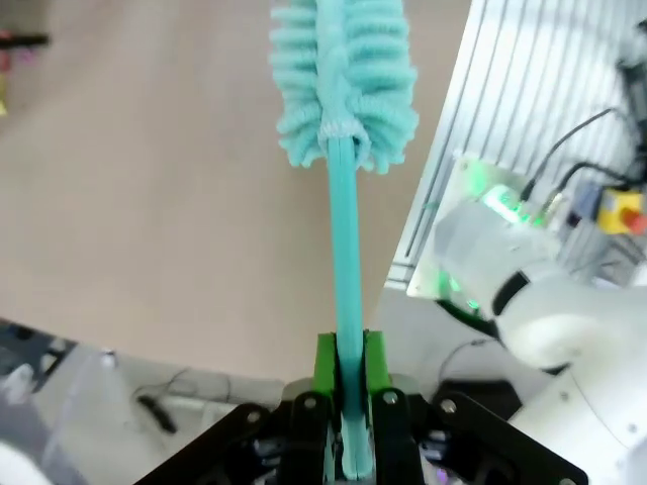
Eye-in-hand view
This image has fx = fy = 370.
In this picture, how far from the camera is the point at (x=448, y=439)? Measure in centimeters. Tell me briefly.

In camera coordinates, the point at (x=448, y=439) has a depth of 9.5cm.

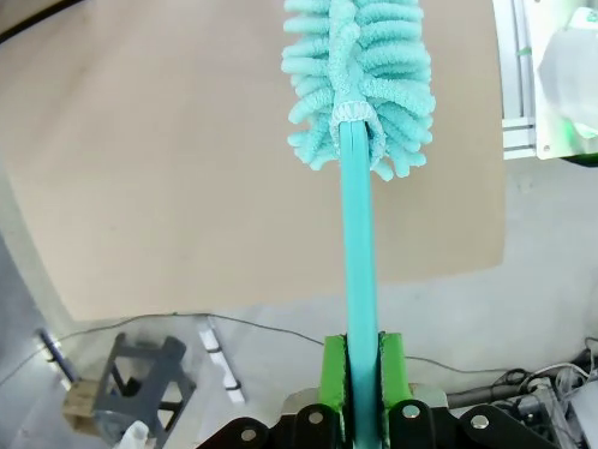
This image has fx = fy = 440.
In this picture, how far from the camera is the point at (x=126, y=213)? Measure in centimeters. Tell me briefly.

In camera coordinates, the point at (x=126, y=213) has a depth of 49.3cm.

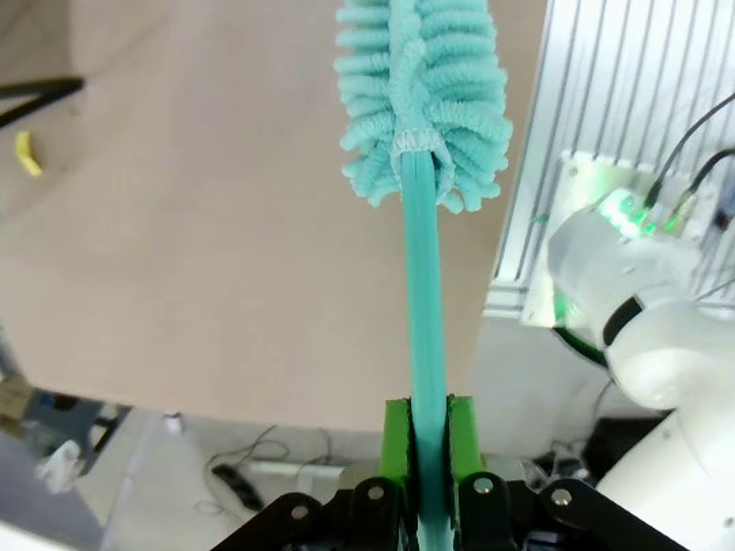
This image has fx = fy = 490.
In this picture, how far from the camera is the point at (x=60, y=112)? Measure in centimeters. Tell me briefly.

In camera coordinates, the point at (x=60, y=112) has a depth of 39.0cm.

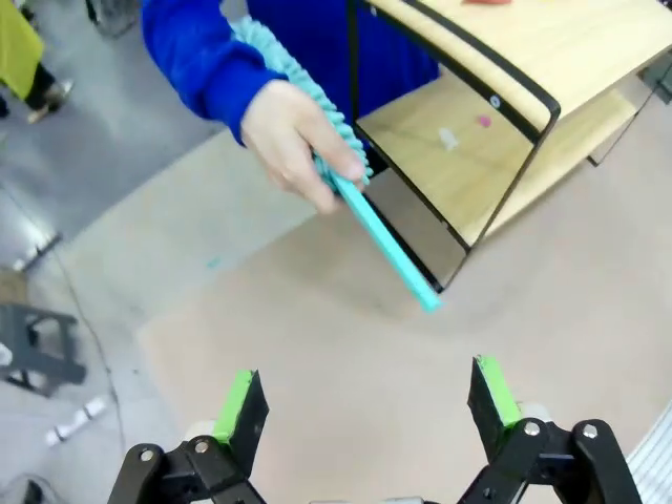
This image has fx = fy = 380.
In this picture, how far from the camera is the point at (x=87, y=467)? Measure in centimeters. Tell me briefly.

In camera coordinates, the point at (x=87, y=467) has a depth of 120.0cm.

